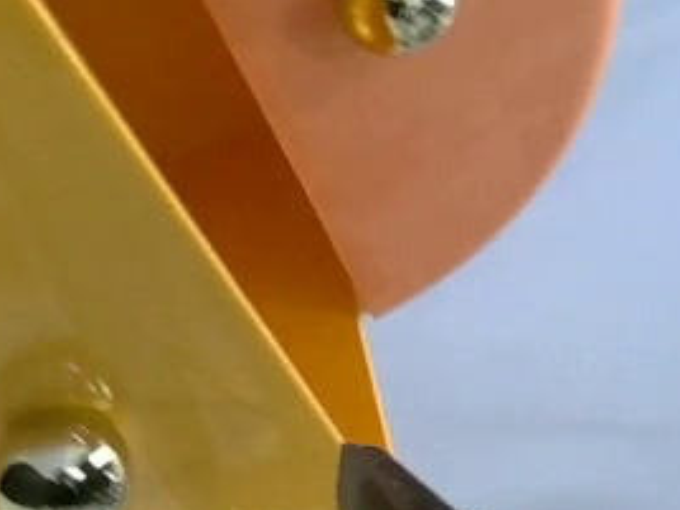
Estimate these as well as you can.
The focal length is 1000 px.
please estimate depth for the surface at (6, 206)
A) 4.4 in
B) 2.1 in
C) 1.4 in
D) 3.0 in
A
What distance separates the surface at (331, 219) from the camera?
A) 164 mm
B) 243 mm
B
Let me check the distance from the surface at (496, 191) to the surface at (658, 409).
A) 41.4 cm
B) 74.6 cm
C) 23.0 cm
A
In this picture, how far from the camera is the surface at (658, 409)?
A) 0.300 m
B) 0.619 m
B
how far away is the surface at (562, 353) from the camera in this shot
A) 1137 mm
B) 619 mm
B
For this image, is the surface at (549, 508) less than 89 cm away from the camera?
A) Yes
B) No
A
